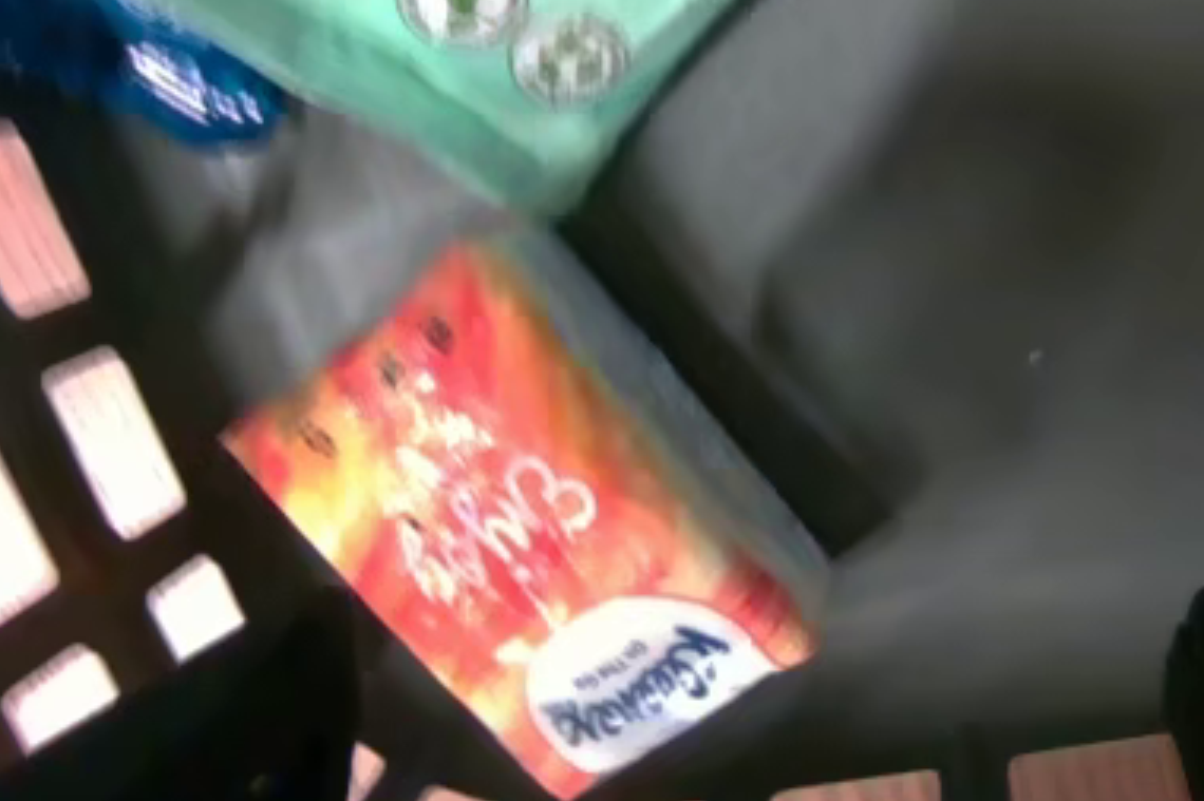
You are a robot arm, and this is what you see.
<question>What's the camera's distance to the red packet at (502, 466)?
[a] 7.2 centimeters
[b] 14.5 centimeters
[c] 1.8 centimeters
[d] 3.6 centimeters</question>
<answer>[b] 14.5 centimeters</answer>
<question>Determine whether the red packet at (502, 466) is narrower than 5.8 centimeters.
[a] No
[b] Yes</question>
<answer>[a] No</answer>
